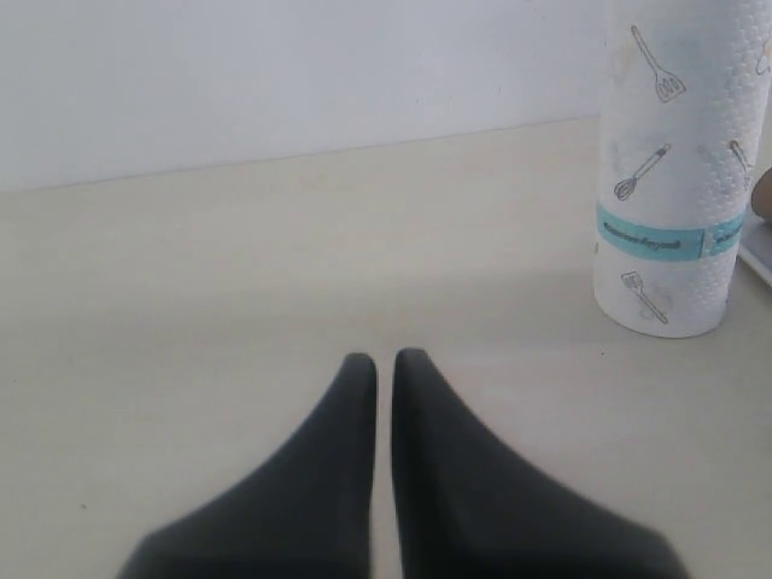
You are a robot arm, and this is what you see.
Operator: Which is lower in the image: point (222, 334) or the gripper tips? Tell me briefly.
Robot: The gripper tips are lower in the image.
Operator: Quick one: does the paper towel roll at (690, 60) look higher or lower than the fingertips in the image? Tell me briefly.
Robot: In the image, the paper towel roll at (690, 60) appears higher than the fingertips.
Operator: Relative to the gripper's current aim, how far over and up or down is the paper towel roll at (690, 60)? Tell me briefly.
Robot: 142 mm to the right and 62 mm up, roughly.
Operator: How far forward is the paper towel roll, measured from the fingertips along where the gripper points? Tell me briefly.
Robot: 196 mm.
